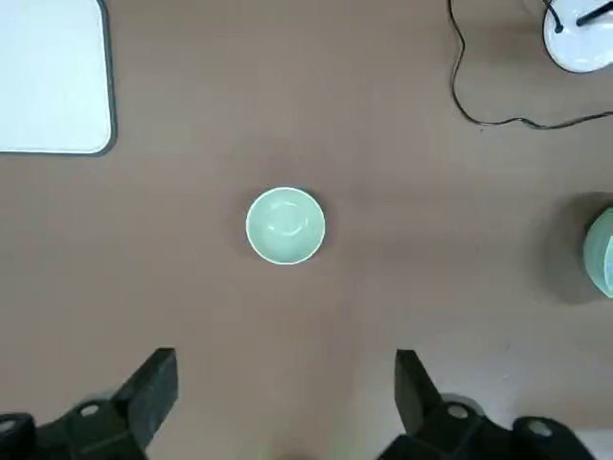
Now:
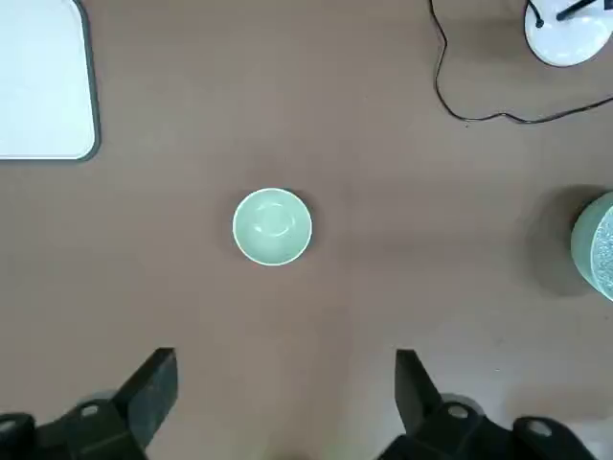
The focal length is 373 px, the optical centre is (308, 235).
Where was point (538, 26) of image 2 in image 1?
[557, 31]
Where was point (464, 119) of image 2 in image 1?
[479, 123]
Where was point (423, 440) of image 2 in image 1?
on the gripper
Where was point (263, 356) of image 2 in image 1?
[272, 355]
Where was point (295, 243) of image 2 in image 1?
[308, 243]
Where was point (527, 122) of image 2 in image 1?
[542, 127]
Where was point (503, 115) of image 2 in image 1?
[519, 120]
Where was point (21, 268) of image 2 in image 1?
[34, 261]
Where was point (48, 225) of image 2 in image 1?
[62, 219]
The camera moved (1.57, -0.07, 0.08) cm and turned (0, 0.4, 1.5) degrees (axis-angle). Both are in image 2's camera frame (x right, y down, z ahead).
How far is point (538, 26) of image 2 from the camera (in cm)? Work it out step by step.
Match in image 1: (557, 31)
Lens distortion: small
Corrected for the turn = (557, 31) rotated by (0, -0.4, -1.5) degrees = (548, 26)
Disparity in x = 548 - 538 = 10 px
Pixels from centre = 548 - 308 = 240 px
Depth = (focal length * move right - pixels from centre * move ahead) / disparity = (373 * 1.57 - 240 * 0.08) / 10 = (585.61 - 19.2) / 10 = 566.41 / 10 = 56.6 cm
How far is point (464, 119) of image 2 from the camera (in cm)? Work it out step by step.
Match in image 1: (479, 123)
Lens distortion: small
Corrected for the turn = (479, 123) rotated by (0, -0.4, -1.5) degrees = (473, 119)
Disparity in x = 473 - 464 = 9 px, too small to triangulate
Estimated depth: about 59.8 cm
